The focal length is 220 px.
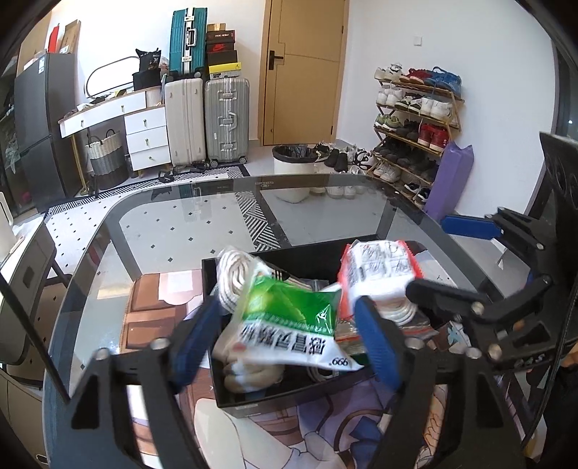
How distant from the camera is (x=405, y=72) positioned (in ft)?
3.620

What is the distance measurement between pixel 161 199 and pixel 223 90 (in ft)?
4.092

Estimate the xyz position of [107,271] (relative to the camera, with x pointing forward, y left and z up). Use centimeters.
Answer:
(22.0, 23.7, -4.2)

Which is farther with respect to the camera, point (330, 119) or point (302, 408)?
point (330, 119)

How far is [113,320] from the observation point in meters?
0.170

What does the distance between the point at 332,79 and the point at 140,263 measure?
236.1cm

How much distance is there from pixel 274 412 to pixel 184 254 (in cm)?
22.0

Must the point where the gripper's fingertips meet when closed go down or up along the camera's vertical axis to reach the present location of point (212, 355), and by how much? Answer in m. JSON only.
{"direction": "down", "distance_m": 0.027}

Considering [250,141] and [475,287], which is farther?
[250,141]

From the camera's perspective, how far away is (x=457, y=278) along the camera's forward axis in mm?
259

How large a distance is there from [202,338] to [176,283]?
0.161 m

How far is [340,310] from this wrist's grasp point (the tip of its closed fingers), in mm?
37

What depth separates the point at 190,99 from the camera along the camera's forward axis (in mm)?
1145

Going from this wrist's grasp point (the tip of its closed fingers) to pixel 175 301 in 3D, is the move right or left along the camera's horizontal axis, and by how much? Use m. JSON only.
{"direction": "left", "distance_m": 0.114}

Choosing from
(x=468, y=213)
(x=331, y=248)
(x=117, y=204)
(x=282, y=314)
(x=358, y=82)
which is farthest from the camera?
(x=358, y=82)

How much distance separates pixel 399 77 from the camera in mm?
1024

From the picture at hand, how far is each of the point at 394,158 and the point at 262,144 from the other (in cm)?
125.1

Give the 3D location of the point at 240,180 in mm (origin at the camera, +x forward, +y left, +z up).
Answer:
(438, 97, 121)

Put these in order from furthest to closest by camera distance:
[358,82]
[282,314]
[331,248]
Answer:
1. [358,82]
2. [331,248]
3. [282,314]

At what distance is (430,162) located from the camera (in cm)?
114.0

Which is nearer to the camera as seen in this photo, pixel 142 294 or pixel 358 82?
pixel 142 294

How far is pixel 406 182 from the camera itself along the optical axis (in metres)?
1.389

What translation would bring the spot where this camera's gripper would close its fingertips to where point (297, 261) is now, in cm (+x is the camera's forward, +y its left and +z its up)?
(5.4, -0.9, 1.7)

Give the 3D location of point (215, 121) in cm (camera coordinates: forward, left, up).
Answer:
(131.4, 49.3, 81.4)

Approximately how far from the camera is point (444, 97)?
0.852 meters

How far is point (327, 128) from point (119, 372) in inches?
96.79

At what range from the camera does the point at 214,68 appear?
1.121 meters
